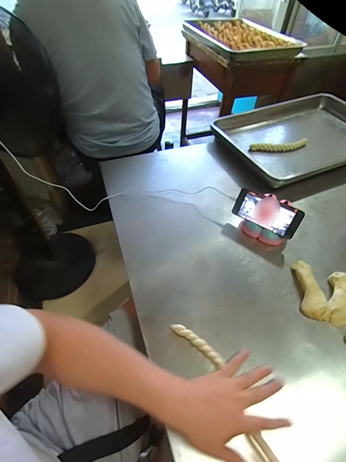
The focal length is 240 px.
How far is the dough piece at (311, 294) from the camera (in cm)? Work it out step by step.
Opposite edges: (302, 261), (317, 321)
Actual size: about 13.8 cm
Size in the image = sqrt((317 - 302)^2 + (321 - 261)^2) = 62 px
Distance from the camera = focal length * actual size / size in the image = 240 * 13.8 / 62 = 53.4 cm
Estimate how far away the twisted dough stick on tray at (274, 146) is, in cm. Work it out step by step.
Opposite edges: (248, 150), (306, 144)
Actual size: about 21.7 cm
Size in the image = sqrt((306 - 248)^2 + (150 - 144)^2) = 58 px
Distance from the camera = focal length * actual size / size in the image = 240 * 21.7 / 58 = 89.8 cm
